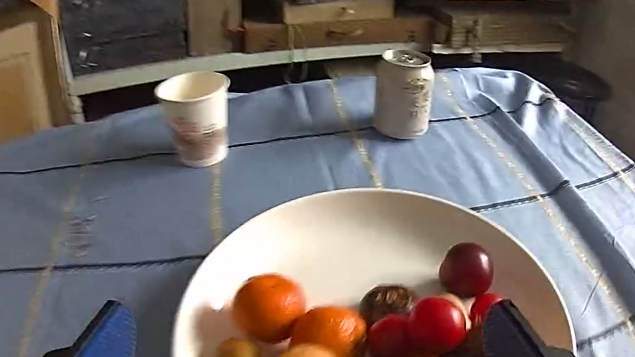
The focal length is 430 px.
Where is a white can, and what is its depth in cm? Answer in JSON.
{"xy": [404, 94], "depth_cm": 43.4}
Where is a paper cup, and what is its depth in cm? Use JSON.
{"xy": [195, 117], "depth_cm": 39.1}
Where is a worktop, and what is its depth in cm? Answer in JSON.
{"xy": [35, 215], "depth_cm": 36.6}
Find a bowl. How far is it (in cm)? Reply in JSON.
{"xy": [371, 215], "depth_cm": 33.3}
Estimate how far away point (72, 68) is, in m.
1.15
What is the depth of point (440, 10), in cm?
123.8
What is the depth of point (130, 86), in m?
1.23
